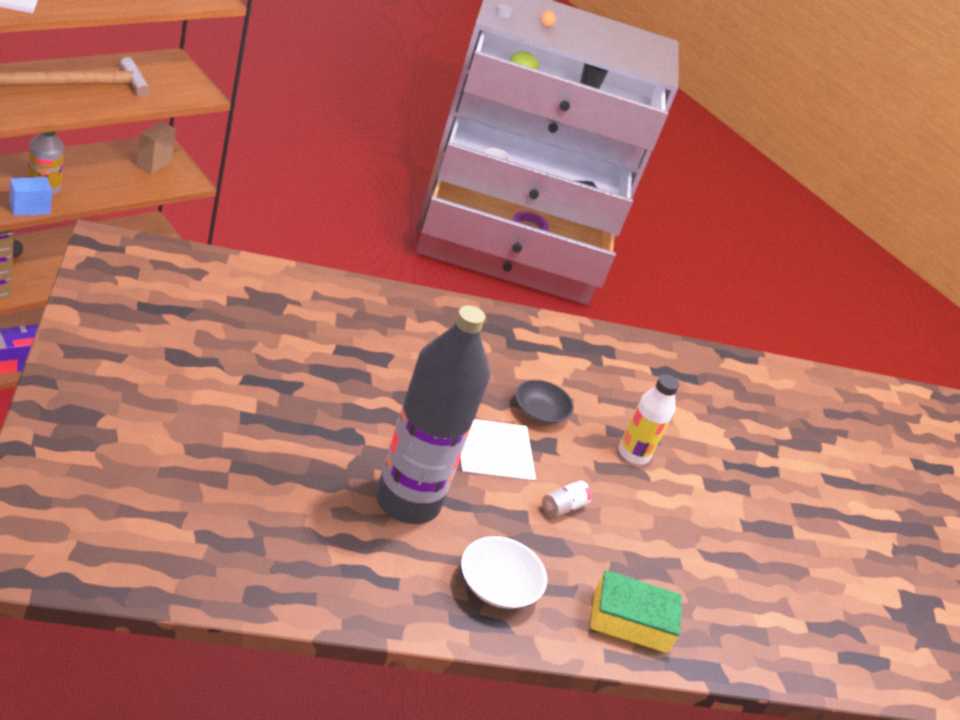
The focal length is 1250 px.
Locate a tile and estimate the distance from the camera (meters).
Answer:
(498, 451), 1.720 meters

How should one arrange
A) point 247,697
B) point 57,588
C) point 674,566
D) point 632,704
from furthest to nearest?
point 632,704, point 247,697, point 674,566, point 57,588

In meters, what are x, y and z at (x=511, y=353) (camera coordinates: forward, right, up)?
(1.900, 0.048, 0.010)

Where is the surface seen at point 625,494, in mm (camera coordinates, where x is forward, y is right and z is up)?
(1731, 201, -186)

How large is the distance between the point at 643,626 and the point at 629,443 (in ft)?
1.084

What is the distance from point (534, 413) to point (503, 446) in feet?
0.312

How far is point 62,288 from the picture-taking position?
5.697 feet

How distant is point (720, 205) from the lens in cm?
425.0

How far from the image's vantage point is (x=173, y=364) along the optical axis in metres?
1.682

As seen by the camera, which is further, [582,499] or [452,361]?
[582,499]

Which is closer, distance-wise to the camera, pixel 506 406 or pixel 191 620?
pixel 191 620

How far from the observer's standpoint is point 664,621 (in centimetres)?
151.8

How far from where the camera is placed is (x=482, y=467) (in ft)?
5.536

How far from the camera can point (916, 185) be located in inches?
164.82

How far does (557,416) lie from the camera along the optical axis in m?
1.809

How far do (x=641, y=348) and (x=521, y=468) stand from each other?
0.393 m

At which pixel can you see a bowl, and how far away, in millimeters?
[503,572], 1556 millimeters

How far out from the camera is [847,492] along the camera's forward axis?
6.123 feet

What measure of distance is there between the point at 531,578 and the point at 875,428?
751 millimetres
